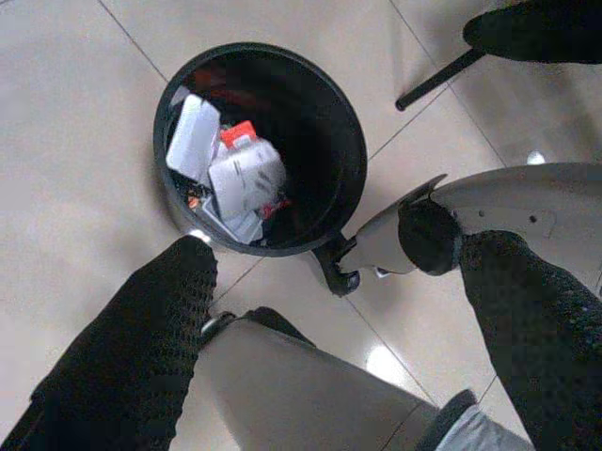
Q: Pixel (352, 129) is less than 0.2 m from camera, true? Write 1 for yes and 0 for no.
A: 0
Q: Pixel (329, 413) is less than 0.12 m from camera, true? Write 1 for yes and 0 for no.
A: 0
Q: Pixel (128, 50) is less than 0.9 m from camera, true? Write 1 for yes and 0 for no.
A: 1
